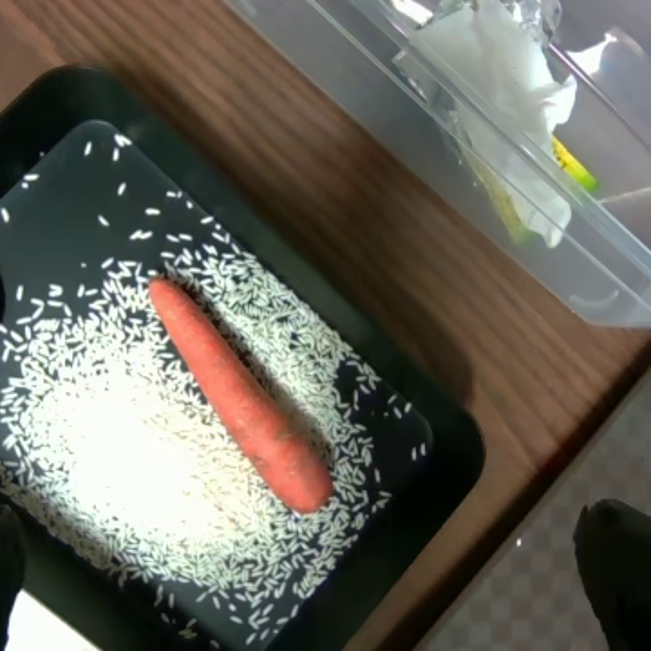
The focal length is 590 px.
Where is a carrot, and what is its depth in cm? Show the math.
Position in the image: (275, 449)
Opposite edges: (150, 283), (319, 505)
Size in pixels = √((319 - 150)² + (505 - 283)²) = 279 px
Real size ≈ 13.4 cm
Distance = focal length × real size / size in pixels = 590 × 13.4 / 279 = 28.3 cm
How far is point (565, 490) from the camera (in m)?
0.337
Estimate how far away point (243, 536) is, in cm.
30.2
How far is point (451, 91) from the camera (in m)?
0.230
